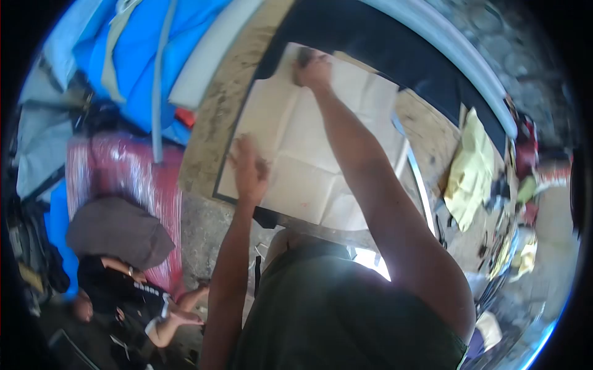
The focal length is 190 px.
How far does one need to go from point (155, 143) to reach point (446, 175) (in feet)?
3.424

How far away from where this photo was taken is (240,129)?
0.484 meters

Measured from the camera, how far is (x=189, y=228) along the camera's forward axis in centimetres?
146.6

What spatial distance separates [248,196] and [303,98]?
31.0 cm

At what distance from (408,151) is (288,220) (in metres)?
0.447

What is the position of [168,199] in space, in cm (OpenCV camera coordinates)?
(-88.4, 4.8, 111.0)

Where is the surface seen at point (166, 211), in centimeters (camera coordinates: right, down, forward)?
(-89.0, 12.8, 107.9)

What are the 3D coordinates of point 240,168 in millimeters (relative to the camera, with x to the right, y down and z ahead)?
(-138, -61, 462)

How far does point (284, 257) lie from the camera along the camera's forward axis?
1.920ft

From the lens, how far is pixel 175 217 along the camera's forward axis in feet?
4.058

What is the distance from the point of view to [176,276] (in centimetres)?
129.8

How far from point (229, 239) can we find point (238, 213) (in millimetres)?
68

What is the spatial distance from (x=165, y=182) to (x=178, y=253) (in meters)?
0.696

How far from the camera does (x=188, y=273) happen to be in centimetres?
155.4

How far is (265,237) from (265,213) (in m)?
1.003

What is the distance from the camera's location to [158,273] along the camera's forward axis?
1014mm

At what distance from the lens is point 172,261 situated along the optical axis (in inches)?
48.26

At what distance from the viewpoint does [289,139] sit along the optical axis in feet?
1.657
